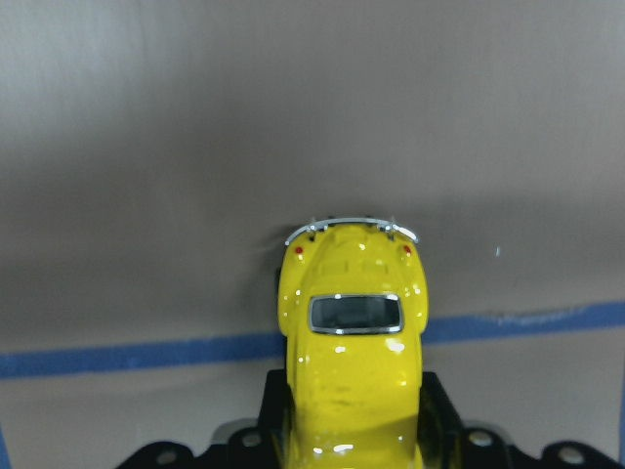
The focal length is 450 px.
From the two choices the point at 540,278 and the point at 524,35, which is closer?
the point at 524,35

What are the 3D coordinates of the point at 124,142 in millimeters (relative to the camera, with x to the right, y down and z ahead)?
(-65, -31, 153)

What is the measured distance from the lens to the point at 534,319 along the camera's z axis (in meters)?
0.174

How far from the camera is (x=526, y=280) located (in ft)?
0.559

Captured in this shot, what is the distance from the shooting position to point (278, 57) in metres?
0.145

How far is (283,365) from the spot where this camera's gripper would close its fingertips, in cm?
3.0

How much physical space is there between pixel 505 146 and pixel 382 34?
0.058 m

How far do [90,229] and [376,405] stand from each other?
0.378 ft

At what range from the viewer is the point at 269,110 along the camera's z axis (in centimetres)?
15.0

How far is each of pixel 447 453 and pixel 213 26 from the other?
0.142 m

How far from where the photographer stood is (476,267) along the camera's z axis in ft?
0.553

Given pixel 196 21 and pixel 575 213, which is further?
pixel 575 213

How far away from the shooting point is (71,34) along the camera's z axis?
14.4 cm

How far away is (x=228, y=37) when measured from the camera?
0.471 feet

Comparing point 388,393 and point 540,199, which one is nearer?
point 388,393

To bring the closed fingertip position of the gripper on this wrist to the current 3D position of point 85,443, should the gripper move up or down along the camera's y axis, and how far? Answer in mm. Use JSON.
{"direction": "down", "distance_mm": 24}

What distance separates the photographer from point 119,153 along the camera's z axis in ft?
0.506

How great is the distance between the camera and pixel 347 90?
14.8 cm

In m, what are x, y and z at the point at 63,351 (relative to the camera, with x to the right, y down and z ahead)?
(-0.095, 0.044, 0.170)

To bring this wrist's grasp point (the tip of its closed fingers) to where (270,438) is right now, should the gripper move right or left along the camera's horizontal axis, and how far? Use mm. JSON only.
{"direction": "left", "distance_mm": 23}

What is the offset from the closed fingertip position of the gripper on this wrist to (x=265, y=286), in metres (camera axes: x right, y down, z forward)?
(-0.031, -0.039, 0.008)

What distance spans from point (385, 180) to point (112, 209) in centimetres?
9.7

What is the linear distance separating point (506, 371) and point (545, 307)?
3.0 cm

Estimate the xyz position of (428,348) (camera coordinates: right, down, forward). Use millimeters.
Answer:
(43, 45, 176)

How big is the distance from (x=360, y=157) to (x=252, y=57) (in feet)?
0.158
